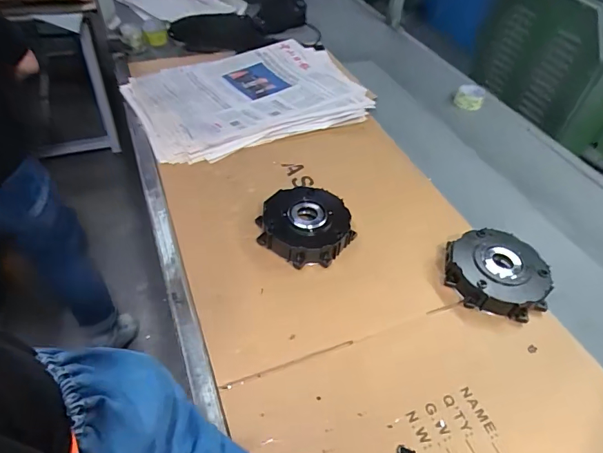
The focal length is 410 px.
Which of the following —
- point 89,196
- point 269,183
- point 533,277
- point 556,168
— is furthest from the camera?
point 89,196

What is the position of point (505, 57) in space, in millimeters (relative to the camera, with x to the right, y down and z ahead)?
(684, -566, 1375)

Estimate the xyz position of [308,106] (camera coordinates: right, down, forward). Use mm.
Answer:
(18, -331, 1134)

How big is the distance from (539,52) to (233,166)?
106.4 cm

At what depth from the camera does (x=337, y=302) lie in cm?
72.5

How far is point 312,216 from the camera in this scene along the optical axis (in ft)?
2.651

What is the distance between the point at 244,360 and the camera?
63.7cm

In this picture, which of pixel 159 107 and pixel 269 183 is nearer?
pixel 269 183

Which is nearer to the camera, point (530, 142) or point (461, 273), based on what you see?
point (461, 273)

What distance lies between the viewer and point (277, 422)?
57.8cm

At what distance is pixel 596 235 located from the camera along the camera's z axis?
0.980 m

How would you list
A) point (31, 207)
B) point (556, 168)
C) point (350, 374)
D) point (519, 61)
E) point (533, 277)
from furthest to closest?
point (519, 61), point (556, 168), point (31, 207), point (533, 277), point (350, 374)

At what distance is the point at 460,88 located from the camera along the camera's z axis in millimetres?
1214

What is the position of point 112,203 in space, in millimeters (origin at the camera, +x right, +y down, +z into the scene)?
(-846, -104, 1839)

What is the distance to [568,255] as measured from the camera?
0.984 metres

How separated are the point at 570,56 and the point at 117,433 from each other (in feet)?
4.678

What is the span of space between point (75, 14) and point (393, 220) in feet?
4.323

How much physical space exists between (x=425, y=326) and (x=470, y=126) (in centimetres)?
78.5

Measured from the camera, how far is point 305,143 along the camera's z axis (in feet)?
3.371

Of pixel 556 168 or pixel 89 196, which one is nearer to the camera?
pixel 556 168

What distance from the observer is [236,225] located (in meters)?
0.830

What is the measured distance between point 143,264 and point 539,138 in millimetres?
1566

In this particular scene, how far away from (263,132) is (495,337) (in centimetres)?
69.8
